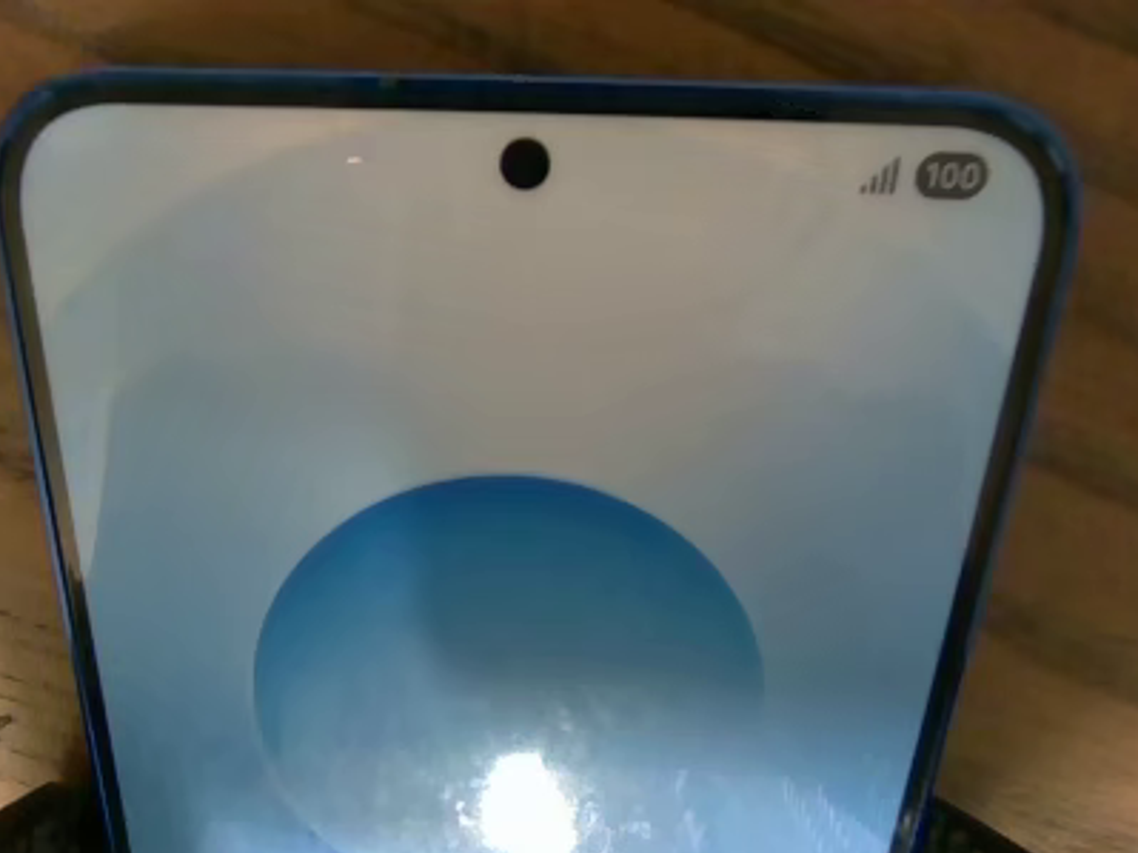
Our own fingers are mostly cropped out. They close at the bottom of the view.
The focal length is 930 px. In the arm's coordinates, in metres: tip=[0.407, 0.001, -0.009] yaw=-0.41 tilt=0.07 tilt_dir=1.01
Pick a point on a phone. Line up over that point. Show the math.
Phone: at (531, 366)
Spot straight below the gripper: (487, 842)
Gap right in the picture ≈ 0.003 m
Gap up in the picture ≈ 0.053 m
Picture right, in the arm's axes = (cos(yaw), sin(yaw)) = (cos(-0.41), sin(-0.41)) = (0.917, -0.399)
Picture up, in the arm's axes = (-sin(yaw), cos(yaw)) = (0.399, 0.917)
Move = gap right × picture right + gap up × picture up = 0.003 × (0.917, -0.399) + 0.053 × (0.399, 0.917) = (0.024, 0.047) m
Target = tip + move = (0.407, 0.001) + (0.024, 0.047) = (0.431, 0.048) m
Distance to move = √(0.024² + 0.047²) = 0.053 m
Lined up before moving (within 0.02 m)? 0.053 ≥ 0.02, so no
